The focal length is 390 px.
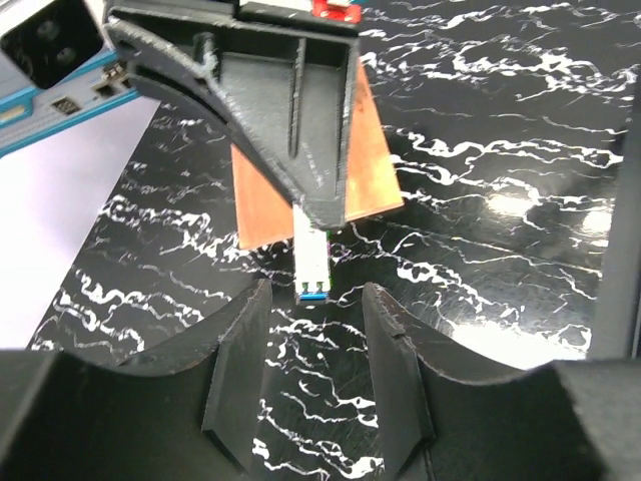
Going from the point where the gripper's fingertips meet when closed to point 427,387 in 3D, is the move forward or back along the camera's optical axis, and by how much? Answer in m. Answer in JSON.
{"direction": "back", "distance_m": 0.081}

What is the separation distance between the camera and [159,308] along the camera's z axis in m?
0.543

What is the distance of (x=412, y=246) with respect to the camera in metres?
0.470

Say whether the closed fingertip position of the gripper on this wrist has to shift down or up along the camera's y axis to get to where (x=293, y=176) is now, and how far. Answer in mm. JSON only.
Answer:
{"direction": "up", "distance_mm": 48}

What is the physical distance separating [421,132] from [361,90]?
0.367ft

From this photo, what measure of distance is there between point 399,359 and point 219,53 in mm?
145

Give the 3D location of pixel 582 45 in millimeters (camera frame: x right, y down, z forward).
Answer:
(337, -257, 500)

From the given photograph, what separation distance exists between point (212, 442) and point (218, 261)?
0.479 meters

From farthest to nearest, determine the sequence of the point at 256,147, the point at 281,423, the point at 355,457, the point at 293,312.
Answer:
1. the point at 293,312
2. the point at 281,423
3. the point at 355,457
4. the point at 256,147

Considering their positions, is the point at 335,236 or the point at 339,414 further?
the point at 335,236

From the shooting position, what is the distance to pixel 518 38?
1.743ft

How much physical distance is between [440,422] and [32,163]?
2.167 feet

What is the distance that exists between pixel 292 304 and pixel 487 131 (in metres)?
0.329

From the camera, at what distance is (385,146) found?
1.694 ft

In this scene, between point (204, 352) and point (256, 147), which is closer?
point (204, 352)

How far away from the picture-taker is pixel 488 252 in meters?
0.441

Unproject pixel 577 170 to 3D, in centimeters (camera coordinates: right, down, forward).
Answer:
(29.4, -8.4, 44.5)

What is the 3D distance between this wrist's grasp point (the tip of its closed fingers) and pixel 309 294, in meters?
0.018

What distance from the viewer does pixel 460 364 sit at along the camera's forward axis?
2.98 inches

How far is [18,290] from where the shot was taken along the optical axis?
0.564 meters

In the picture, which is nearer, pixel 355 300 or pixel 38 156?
pixel 355 300

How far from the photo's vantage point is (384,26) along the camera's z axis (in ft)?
2.004

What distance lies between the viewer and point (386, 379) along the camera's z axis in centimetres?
10.6

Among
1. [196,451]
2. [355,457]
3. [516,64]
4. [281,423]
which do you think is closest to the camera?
[196,451]

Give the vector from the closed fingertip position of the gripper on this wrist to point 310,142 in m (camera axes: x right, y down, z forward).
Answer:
(-0.003, -0.063, 0.020)

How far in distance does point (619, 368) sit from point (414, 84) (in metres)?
0.581

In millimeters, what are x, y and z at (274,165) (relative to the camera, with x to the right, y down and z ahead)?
(-20, -33, 164)
